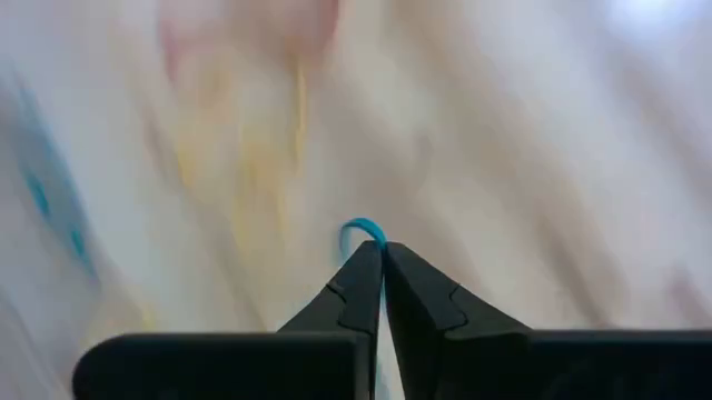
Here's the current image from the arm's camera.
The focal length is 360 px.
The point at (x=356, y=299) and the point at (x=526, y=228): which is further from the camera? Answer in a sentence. The point at (x=526, y=228) is farther.
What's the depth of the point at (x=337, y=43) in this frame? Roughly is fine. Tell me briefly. Estimated at 172 millimeters.
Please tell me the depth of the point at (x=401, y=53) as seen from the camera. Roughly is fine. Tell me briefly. Somewhere near 174 millimeters.
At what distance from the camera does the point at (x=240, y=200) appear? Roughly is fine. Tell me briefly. About 166 millimeters from the camera.
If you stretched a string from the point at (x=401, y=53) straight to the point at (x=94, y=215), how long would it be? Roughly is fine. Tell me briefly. roughly 160 millimeters
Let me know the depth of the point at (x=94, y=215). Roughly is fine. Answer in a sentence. The point at (x=94, y=215) sits about 162 millimeters away.
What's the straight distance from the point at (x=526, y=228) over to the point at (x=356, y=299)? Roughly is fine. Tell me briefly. Estimated: 131 millimeters.
